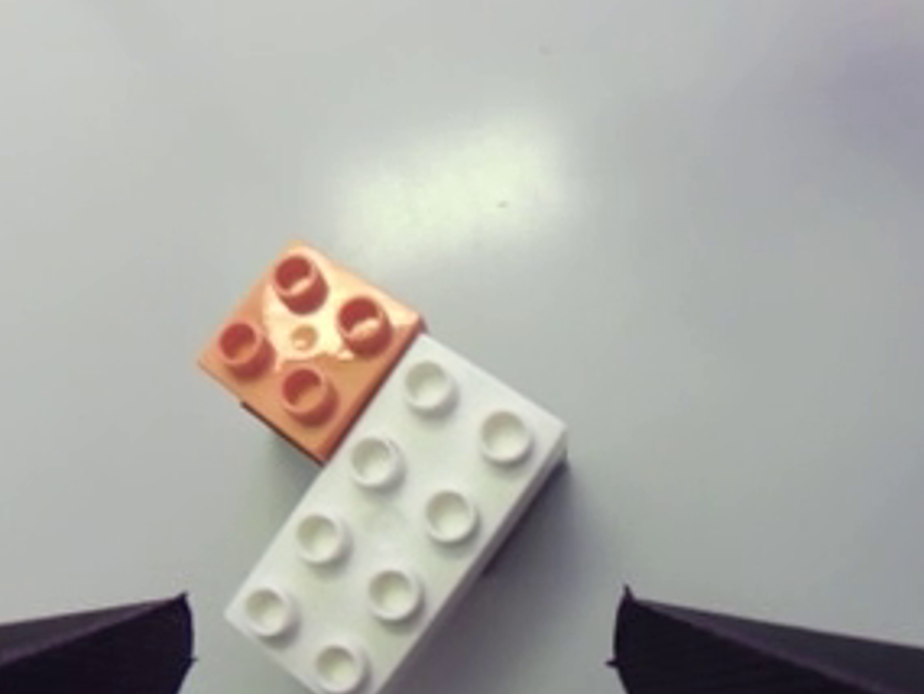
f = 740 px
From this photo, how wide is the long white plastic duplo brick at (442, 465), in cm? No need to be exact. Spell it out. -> Three centimetres.
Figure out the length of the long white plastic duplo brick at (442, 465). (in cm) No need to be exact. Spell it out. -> Six centimetres.
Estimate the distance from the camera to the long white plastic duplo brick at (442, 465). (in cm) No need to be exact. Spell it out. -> Thirteen centimetres.
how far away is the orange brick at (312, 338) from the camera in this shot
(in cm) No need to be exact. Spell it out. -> Thirteen centimetres.
